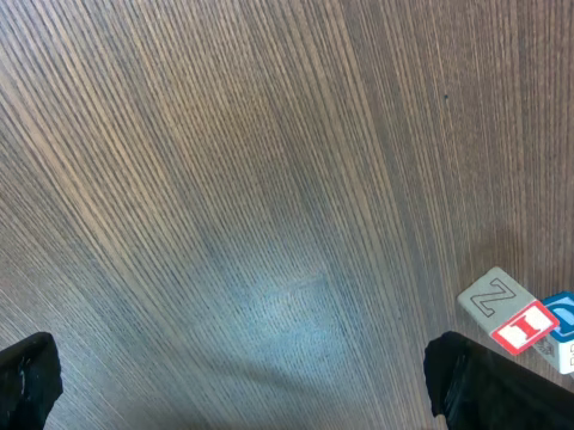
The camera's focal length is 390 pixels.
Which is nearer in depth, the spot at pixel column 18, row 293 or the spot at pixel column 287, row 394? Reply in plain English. Going with the spot at pixel column 18, row 293.
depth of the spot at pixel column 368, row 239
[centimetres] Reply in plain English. It's roughly 20.4 cm from the lens.
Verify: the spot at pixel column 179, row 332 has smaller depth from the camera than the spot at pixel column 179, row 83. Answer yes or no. No.
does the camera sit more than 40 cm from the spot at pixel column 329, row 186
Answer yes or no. No.
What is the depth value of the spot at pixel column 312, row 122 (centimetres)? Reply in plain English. I'd say 16.9 cm.
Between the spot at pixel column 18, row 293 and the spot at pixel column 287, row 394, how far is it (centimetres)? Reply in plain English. My estimate is 16.8 cm.
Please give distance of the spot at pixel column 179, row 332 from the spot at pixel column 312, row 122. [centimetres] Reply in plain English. About 13.2 cm apart.
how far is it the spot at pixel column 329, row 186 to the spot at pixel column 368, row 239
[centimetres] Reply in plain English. I'd say 3.9 cm.
